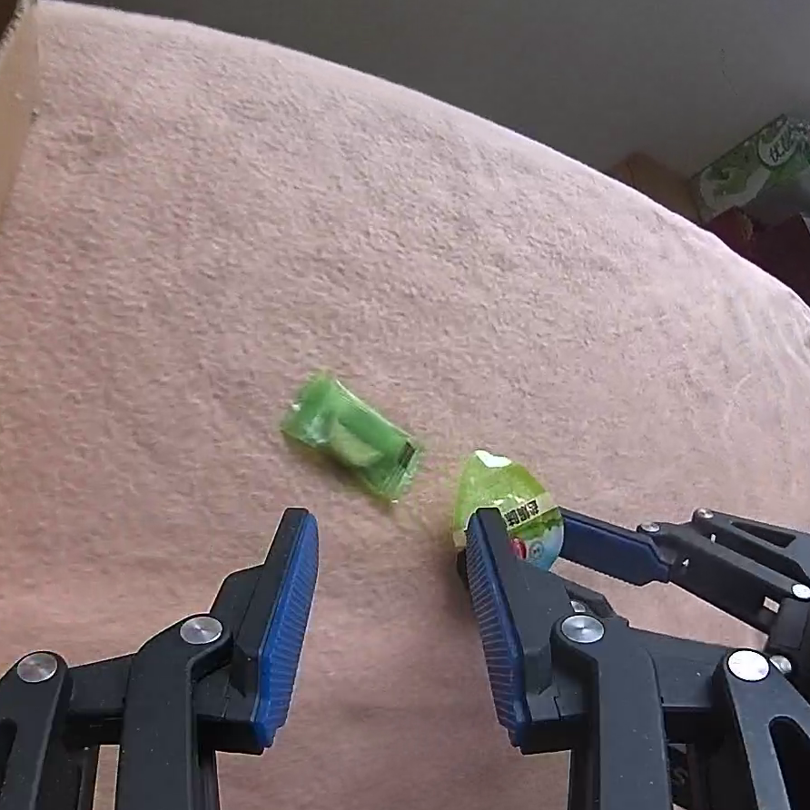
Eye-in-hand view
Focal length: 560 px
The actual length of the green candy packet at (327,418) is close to 47 millimetres.
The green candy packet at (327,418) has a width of 21 millimetres.
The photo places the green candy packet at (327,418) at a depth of 181 millimetres.
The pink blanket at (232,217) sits 189 millimetres from the camera.
